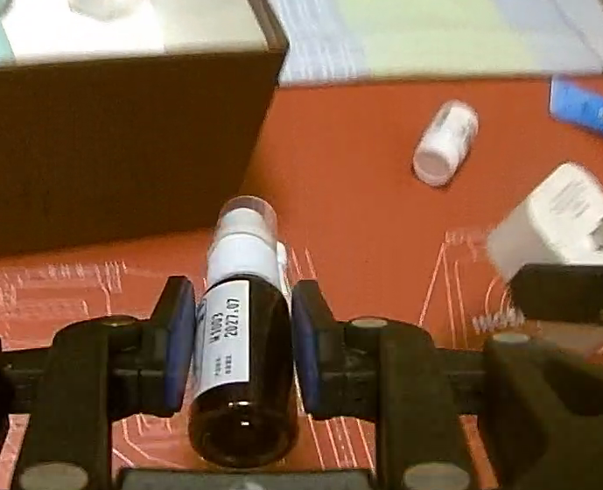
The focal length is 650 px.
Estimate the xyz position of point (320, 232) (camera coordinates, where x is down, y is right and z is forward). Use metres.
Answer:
(-0.006, 0.010, 0.335)

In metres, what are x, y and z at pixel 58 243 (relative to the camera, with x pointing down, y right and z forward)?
(0.002, -0.109, 0.280)

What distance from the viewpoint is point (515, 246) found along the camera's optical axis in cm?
22.7

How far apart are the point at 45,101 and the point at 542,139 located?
13.19 inches

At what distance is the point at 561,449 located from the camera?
0.069m

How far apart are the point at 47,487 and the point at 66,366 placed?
0.028 m

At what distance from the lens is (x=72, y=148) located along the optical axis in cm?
22.9

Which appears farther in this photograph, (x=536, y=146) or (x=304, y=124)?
(x=536, y=146)

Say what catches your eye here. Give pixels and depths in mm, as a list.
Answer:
- red mat (351, 139): 378 mm
- dark bottle (243, 349): 121 mm

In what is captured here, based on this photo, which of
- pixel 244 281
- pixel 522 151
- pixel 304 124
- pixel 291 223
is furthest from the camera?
pixel 522 151

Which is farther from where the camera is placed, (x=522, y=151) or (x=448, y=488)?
(x=522, y=151)

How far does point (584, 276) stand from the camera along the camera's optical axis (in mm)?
194

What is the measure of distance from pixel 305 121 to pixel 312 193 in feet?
0.173

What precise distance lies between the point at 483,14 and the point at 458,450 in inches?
18.82

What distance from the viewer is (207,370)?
0.390ft

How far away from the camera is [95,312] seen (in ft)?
0.908

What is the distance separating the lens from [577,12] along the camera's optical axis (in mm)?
533

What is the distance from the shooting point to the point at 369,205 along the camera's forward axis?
354 mm
